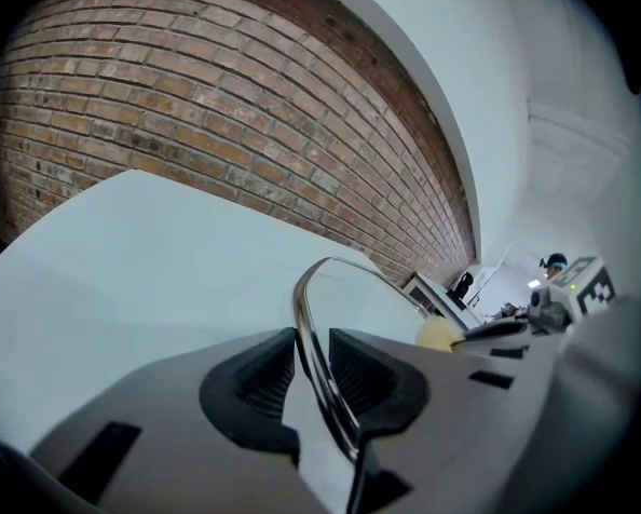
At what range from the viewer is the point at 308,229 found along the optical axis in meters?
0.650

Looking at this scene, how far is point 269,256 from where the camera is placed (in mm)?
293

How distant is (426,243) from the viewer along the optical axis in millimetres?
1130

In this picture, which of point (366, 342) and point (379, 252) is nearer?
point (366, 342)

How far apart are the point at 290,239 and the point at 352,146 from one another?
40.8cm

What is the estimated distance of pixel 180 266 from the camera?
6.26 inches

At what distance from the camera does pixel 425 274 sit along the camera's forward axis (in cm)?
150.4

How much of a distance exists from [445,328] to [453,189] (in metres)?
1.183

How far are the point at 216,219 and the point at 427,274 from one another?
183.0 cm

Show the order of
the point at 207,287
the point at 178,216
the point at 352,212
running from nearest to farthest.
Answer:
1. the point at 207,287
2. the point at 178,216
3. the point at 352,212

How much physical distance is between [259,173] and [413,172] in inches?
27.50

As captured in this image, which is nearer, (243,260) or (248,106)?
(243,260)

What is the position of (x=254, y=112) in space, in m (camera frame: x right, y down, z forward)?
(-0.180, -0.401, 0.340)

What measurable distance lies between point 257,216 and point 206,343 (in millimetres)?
334

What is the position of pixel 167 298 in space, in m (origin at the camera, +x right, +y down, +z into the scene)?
(-0.150, 0.043, 0.123)

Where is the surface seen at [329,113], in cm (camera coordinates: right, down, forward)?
(3.5, -45.0, 41.3)

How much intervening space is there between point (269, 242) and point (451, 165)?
111.0 centimetres

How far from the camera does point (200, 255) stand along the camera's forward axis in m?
0.192

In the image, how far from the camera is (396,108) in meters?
0.464

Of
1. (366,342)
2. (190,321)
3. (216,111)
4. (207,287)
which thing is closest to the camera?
(366,342)

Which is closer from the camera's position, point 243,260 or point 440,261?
point 243,260

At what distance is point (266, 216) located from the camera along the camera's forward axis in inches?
16.81

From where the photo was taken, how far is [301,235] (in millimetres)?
465
